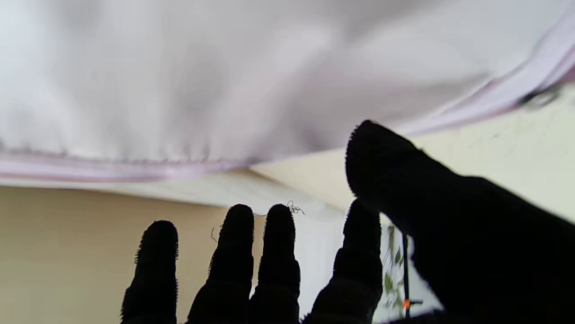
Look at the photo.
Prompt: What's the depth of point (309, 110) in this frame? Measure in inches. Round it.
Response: around 9 in

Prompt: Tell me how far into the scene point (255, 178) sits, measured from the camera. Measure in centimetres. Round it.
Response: around 43 cm

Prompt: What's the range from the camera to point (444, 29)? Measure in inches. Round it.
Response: around 5 in

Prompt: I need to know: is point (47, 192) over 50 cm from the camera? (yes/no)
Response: no

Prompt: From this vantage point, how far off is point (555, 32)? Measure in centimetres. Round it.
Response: around 13 cm

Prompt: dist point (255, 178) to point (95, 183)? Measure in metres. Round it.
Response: around 0.23 m

